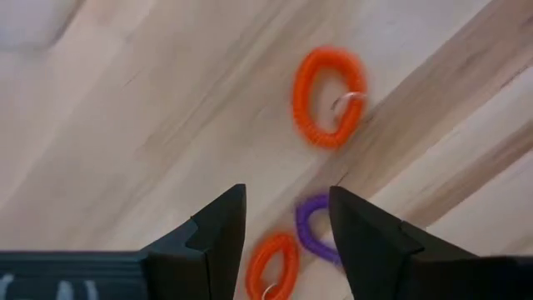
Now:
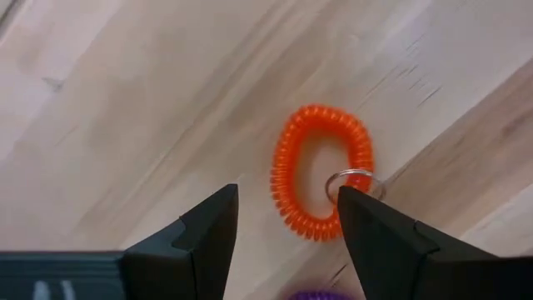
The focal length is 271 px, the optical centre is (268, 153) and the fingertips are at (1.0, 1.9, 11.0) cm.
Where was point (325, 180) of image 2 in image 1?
[331, 103]
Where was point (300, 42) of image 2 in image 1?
[309, 5]
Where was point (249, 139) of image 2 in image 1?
[272, 78]
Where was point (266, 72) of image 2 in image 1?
[284, 28]
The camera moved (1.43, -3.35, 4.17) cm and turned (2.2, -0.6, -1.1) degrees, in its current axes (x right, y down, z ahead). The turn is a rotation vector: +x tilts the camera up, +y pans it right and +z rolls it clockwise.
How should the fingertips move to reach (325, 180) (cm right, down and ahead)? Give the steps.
Match in image 1: (331, 103)
Lens distortion: small
Without the rotation = (331, 103) rotated by (-2.2, 0.6, 1.1) degrees = (334, 115)
Shift in y = 115 − 180 = -65 px
Pixels from centre = 115 − 153 = -38 px
Depth = (focal length × move down − pixels from centre × move ahead) ÷ shift = (271 × (-3.35) − (-38) × 4.17) ÷ (-65) = (-907.85 − (-158.46)) ÷ (-65) = -749.39 ÷ (-65) = 11.5 cm
Right of the camera = (x − centre x) × depth ÷ focal length = (325 − 268) × 11.5 ÷ 271 = 2.4 cm
Down from the camera = (y − centre y) × depth ÷ focal length = (180 − 153) × 11.5 ÷ 271 = 1.1 cm
From the fingertips = (right, down, depth) − fingertips = (2.4, 1.1, 11.5) − (1.0, 1.9, 11.0) = (1.4, -0.8, 0.5) cm
Would closing now pinch that exact spot? maybe
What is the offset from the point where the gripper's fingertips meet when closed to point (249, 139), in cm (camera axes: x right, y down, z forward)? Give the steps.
Match in image 1: (272, 78)
Lens distortion: small
Without the rotation = (272, 78) rotated by (-2.2, 0.6, 1.1) degrees = (276, 89)
Shift in y = 89 − 139 = -50 px
Pixels from centre = 89 − 153 = -64 px
Depth = (focal length × move down − pixels from centre × move ahead) ÷ shift = (271 × (-3.35) − (-64) × 4.17) ÷ (-50) = (-907.85 − (-266.88)) ÷ (-50) = -640.97 ÷ (-50) = 12.8 cm
Right of the camera = (x − centre x) × depth ÷ focal length = (249 − 268) × 12.8 ÷ 271 = -0.9 cm
Down from the camera = (y − centre y) × depth ÷ focal length = (139 − 153) × 12.8 ÷ 271 = -0.7 cm
From the fingertips = (right, down, depth) − fingertips = (-0.9, -0.7, 12.8) − (1.0, 1.9, 11.0) = (-1.9, -2.6, 1.8) cm
Would closing now pinch that exact spot? no
